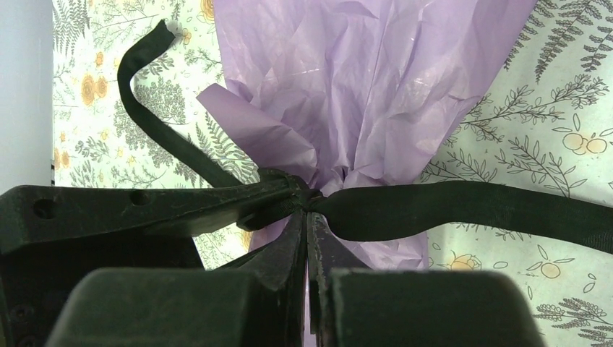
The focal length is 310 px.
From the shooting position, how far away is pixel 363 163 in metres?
0.18

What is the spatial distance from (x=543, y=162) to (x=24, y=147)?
78.5 cm

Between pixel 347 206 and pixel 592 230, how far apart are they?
137 millimetres

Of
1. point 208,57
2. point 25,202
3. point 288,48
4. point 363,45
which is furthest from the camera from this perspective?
point 208,57

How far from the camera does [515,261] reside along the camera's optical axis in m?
0.20

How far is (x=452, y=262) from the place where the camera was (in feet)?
0.70

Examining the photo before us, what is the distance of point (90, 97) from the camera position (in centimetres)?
45.4

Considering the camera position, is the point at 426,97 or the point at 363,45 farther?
the point at 363,45

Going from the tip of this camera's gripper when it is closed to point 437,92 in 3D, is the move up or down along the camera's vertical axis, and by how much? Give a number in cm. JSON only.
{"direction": "up", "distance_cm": 6.0}

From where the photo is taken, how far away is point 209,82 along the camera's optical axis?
1.056ft

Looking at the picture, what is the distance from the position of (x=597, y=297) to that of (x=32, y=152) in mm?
821

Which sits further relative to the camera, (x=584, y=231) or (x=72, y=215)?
(x=584, y=231)

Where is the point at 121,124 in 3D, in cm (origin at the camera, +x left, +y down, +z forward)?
(25.1, -7.0, 41.5)

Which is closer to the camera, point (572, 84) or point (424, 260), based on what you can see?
point (572, 84)

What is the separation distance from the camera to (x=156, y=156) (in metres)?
0.38

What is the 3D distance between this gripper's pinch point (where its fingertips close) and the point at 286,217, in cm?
2.5

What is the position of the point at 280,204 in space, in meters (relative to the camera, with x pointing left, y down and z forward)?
(0.016, 0.015, 0.172)

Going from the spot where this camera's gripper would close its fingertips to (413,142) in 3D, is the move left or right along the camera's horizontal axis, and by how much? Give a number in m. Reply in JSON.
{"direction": "right", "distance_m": 0.055}

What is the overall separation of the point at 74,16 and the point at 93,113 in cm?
14.6

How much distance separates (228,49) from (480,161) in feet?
0.64

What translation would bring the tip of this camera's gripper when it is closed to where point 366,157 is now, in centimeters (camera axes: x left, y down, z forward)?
(-3.3, -2.9, 2.6)

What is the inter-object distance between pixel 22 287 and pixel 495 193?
0.23 m

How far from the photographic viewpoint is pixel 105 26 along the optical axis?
415mm

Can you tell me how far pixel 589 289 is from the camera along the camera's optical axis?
0.18 metres

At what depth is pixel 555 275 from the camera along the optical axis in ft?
0.60

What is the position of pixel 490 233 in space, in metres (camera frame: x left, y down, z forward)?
(-0.117, 0.036, 0.200)

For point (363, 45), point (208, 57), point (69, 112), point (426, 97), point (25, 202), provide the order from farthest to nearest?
point (69, 112)
point (208, 57)
point (363, 45)
point (426, 97)
point (25, 202)
